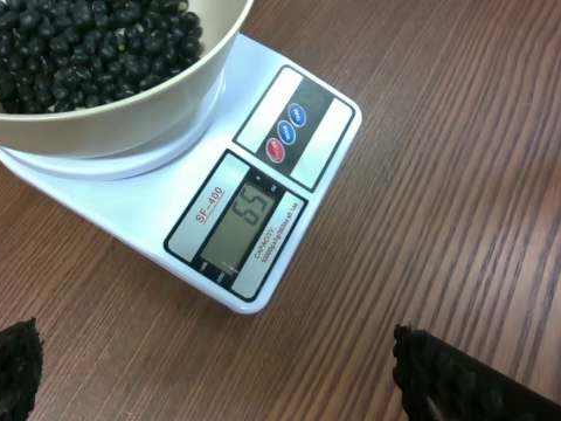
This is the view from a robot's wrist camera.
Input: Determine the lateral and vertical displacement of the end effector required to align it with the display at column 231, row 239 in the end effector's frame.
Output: 0.1 inches right and 1.2 inches down.
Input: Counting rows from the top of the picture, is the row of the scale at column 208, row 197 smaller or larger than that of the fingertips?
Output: Smaller.
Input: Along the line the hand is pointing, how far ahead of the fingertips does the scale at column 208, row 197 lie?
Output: 4.7 inches.
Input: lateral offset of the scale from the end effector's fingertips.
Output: 0.4 inches left.
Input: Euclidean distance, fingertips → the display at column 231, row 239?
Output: 4.4 inches.
